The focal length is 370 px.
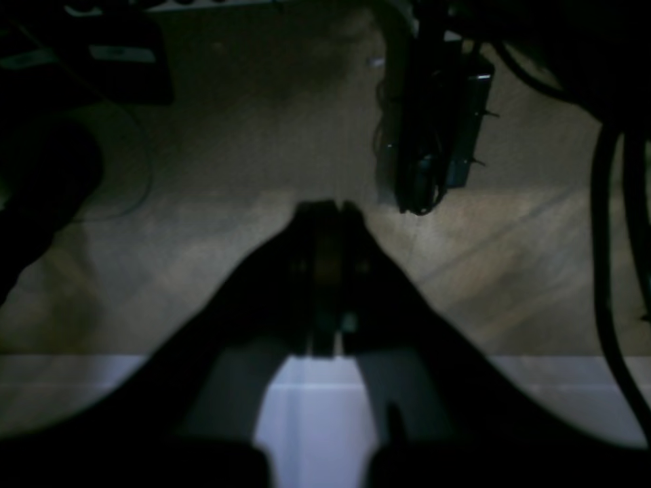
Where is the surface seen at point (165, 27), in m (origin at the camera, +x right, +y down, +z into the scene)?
(-0.230, -0.312, 0.527)

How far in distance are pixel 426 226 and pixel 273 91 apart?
0.41 metres

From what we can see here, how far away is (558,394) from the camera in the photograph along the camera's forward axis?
1047 mm

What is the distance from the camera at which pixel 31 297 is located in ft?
2.98

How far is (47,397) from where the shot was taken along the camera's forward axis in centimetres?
98.6

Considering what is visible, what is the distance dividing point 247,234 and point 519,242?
1.987 feet

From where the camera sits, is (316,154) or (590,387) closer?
(316,154)

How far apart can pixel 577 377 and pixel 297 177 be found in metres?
1.02

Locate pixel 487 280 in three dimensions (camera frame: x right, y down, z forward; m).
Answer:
(0.397, 0.091, 0.911)

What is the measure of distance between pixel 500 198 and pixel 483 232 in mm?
89

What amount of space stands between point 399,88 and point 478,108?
0.415 feet

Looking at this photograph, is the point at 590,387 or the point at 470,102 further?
the point at 590,387

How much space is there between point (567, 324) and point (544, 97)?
69.9 centimetres

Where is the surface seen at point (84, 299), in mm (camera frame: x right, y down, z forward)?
(-612, 142, 918)

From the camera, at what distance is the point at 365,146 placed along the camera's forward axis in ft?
2.16

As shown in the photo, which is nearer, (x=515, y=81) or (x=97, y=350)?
(x=515, y=81)

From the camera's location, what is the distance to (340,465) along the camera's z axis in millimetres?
859

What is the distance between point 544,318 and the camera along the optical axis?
1.01 metres

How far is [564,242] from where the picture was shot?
840 millimetres

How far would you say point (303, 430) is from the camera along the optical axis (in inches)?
35.63

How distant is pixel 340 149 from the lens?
0.66m
